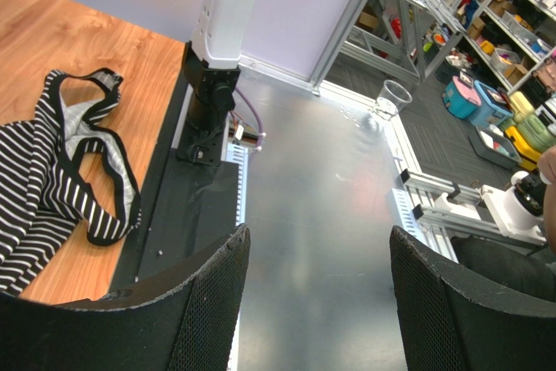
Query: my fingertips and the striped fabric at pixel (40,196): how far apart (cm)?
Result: 40
